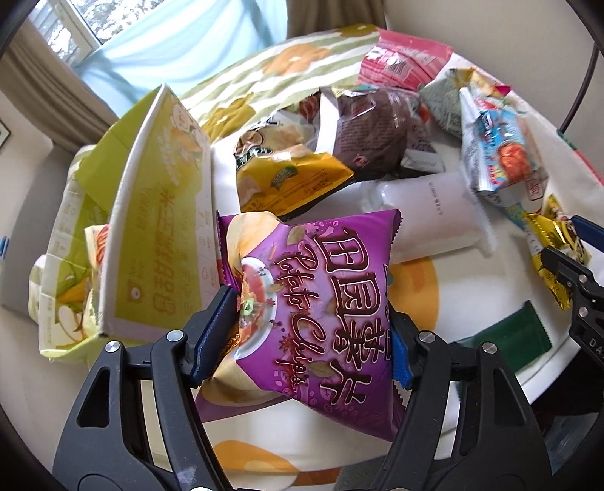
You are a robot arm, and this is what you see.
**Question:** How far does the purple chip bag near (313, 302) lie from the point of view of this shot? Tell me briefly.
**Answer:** 7.6 centimetres.

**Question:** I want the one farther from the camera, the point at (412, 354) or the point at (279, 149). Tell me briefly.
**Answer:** The point at (279, 149) sits farther back.

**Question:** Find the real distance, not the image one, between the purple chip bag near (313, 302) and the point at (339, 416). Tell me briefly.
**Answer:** About 4.5 centimetres.

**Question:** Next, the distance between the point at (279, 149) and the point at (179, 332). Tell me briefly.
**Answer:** About 14.2 centimetres.

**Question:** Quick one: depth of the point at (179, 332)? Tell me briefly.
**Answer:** Looks like 7.3 centimetres.

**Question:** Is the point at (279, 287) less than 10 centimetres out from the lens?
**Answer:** yes

